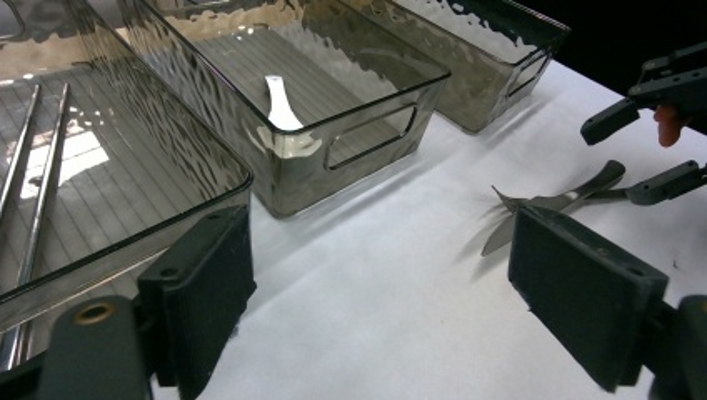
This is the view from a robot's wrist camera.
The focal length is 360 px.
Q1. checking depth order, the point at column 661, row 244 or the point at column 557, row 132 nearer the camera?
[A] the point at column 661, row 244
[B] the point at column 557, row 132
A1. [A] the point at column 661, row 244

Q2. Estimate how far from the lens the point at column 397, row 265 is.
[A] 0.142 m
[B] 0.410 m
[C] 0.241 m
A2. [C] 0.241 m

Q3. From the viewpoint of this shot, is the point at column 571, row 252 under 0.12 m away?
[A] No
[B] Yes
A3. [B] Yes

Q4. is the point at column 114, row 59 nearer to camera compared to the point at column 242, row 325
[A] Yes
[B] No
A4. [B] No

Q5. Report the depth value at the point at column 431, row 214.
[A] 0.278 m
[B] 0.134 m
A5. [A] 0.278 m

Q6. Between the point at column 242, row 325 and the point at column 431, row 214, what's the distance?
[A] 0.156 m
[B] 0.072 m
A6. [A] 0.156 m

